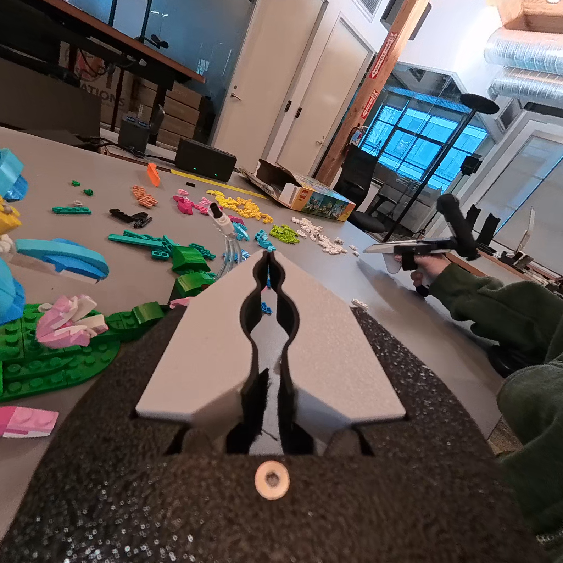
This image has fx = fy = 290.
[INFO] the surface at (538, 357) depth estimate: 44.1cm.
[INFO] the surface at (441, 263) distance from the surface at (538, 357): 19.6cm.
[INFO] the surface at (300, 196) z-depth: 70.4cm.
